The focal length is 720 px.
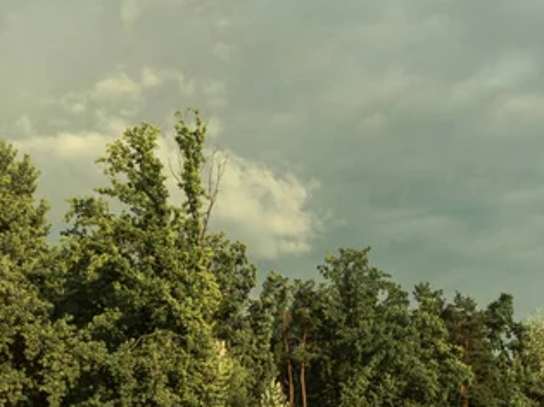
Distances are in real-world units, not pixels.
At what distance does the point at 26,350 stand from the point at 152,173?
13.2 meters

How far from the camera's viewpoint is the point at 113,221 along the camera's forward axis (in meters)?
32.2

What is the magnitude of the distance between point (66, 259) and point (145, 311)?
214 inches

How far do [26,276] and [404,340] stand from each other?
1507 inches

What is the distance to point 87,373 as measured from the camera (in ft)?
107

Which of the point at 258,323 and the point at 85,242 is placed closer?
the point at 85,242

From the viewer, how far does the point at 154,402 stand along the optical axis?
29741mm

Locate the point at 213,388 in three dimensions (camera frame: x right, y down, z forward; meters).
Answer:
(-2.50, 7.87, 30.55)

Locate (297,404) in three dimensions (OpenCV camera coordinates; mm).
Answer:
(2471, 19354, 69551)

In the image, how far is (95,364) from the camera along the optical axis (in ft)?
102

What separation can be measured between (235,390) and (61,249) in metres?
13.0

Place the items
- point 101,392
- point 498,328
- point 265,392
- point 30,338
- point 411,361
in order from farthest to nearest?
point 498,328 > point 411,361 > point 265,392 > point 30,338 > point 101,392

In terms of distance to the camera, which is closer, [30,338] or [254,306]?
[30,338]

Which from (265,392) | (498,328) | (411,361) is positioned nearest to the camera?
(265,392)

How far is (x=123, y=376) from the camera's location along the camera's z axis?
98.3 ft

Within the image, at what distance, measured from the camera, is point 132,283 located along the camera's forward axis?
32.1 m

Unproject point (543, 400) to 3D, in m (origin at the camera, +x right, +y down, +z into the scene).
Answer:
(7.30, 5.33, 19.63)

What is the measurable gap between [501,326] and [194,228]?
5354cm

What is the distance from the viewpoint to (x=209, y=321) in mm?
32452

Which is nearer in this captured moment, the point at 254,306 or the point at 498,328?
the point at 254,306

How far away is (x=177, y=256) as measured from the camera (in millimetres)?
31435

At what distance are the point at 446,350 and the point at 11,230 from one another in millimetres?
42414

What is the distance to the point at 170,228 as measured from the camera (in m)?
32.1
